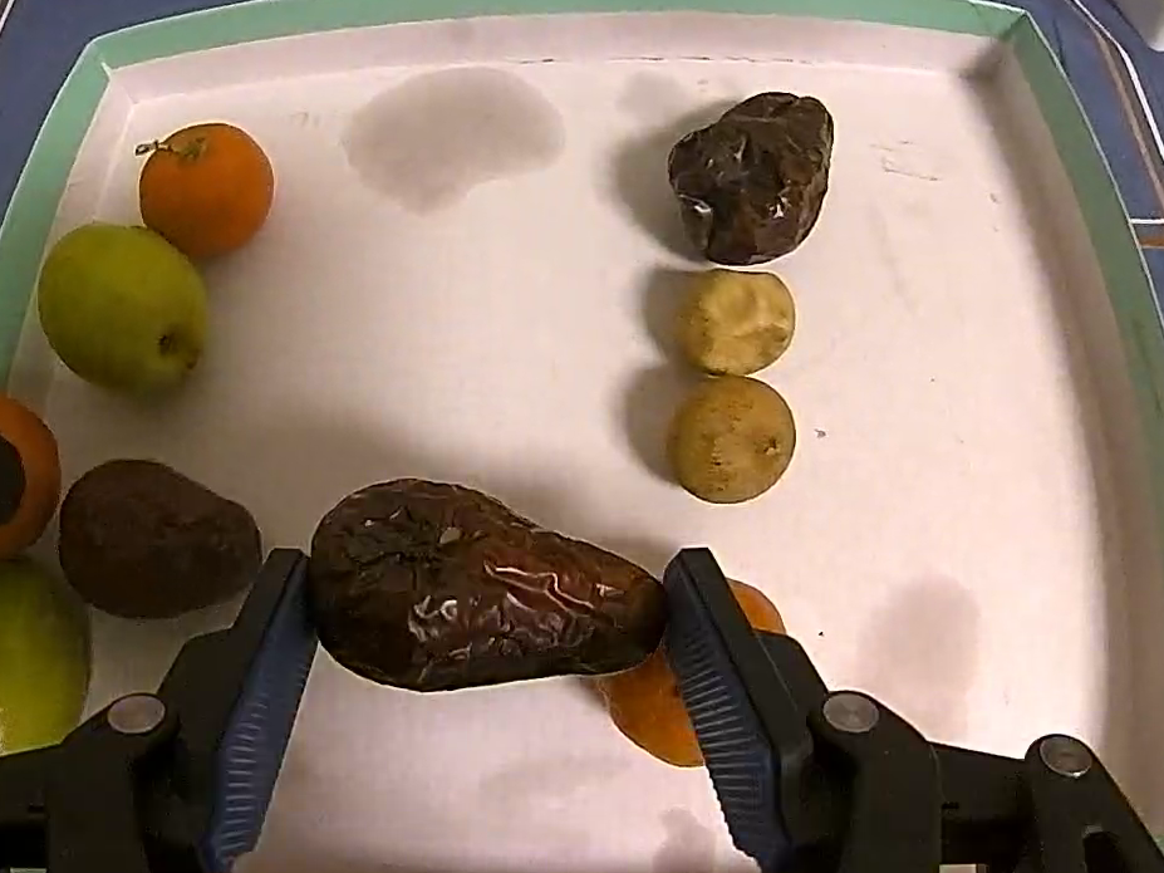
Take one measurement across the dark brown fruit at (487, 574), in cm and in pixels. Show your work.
Real size ~ 2.8 cm
Edges: (487, 496), (487, 683)
Size in the image = 683 - 496 = 187 px
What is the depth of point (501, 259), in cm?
18.6
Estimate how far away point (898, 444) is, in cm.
15.7
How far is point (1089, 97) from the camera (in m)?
0.187
